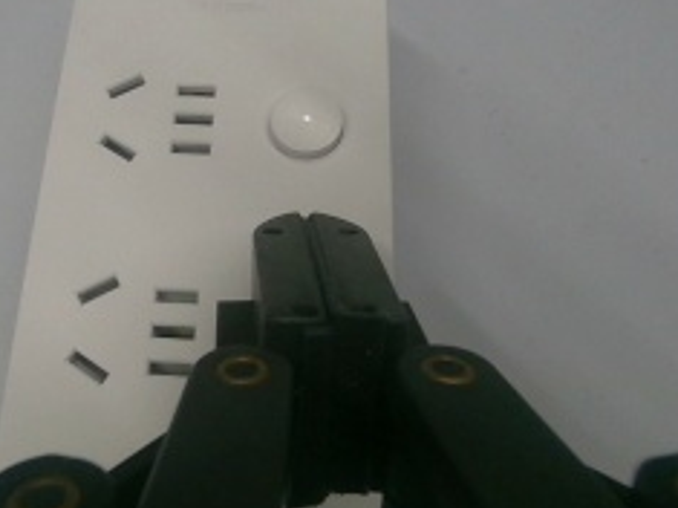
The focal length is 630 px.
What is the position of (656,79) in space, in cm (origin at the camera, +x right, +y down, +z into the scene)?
(7.9, -4.4, 17.2)

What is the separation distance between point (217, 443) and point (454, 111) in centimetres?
12.1

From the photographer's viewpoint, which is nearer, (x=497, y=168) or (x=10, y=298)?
(x=10, y=298)

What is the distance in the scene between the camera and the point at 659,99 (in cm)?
17.0

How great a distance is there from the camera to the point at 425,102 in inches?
6.33

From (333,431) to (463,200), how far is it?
89 millimetres

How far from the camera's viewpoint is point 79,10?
0.118 m

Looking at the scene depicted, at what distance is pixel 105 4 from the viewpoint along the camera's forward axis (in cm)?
11.9

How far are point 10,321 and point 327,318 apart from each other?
0.289 ft

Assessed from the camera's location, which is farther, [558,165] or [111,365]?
[558,165]

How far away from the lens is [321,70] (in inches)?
4.76

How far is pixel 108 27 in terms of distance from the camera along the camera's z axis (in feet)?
0.385

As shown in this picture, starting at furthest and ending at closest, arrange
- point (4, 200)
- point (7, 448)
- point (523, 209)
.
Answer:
point (523, 209) > point (4, 200) > point (7, 448)

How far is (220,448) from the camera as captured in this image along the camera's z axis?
6.0cm

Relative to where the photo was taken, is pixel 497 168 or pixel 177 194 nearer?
pixel 177 194

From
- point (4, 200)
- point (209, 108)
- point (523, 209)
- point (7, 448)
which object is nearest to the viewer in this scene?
point (7, 448)

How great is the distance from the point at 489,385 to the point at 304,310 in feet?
0.073

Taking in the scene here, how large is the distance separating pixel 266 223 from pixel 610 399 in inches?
3.49

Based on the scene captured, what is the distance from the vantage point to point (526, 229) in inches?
6.10

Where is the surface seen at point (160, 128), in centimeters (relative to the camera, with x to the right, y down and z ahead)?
(-3.3, -2.3, 11.2)

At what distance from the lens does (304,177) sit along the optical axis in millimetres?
114

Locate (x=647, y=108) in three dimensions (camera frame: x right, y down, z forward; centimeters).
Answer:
(7.6, -3.7, 16.9)

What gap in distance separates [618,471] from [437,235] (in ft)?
0.200
